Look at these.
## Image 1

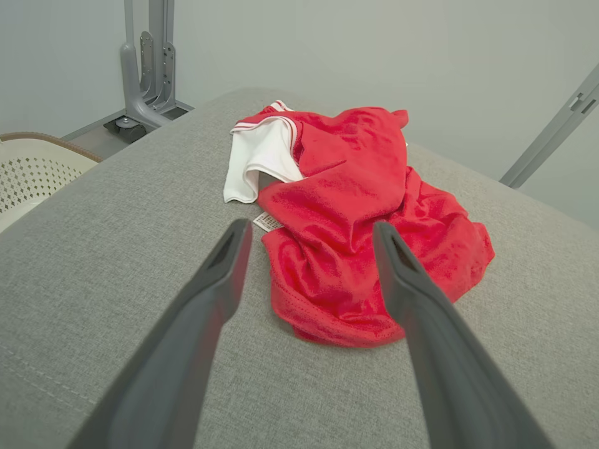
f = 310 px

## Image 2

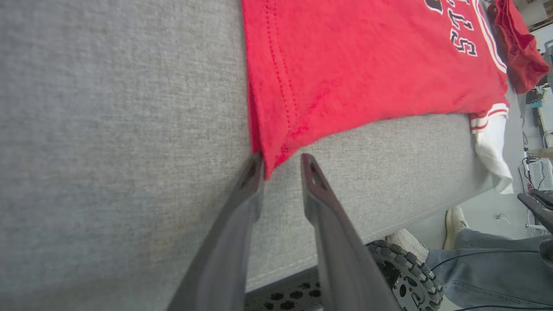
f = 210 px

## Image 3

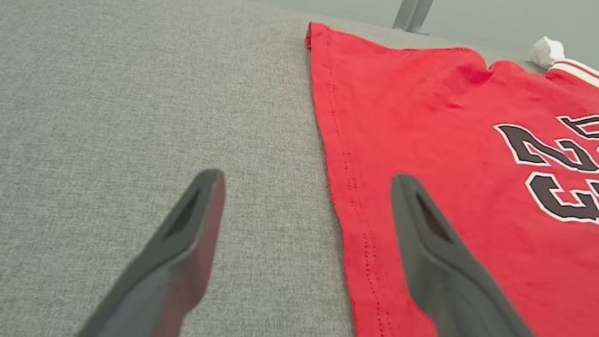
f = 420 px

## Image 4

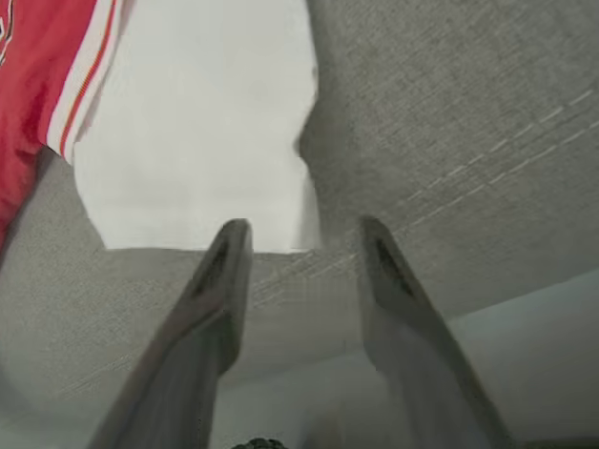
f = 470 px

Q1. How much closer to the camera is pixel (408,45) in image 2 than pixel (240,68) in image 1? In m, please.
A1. 0.610 m.

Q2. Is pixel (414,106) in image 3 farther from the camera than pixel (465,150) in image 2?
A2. Yes.

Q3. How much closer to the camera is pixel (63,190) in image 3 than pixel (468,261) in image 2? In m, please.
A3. 0.347 m.

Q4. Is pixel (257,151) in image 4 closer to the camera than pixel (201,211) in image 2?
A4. No.

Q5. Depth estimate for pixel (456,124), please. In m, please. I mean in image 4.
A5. 0.116 m.

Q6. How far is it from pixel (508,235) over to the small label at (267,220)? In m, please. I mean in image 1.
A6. 0.281 m.

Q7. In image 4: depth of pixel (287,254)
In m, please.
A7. 0.167 m.

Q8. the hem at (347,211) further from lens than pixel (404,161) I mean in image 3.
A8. No.

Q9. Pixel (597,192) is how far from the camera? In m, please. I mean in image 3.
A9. 0.285 m.

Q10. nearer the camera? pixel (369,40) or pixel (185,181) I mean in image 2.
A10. Pixel (185,181).

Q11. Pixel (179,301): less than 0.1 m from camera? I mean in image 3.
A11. Yes.

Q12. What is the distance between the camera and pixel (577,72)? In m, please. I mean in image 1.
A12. 0.577 m.

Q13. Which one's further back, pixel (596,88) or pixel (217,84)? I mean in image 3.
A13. Pixel (596,88).

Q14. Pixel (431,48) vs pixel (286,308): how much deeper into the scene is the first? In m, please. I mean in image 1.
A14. 0.429 m.

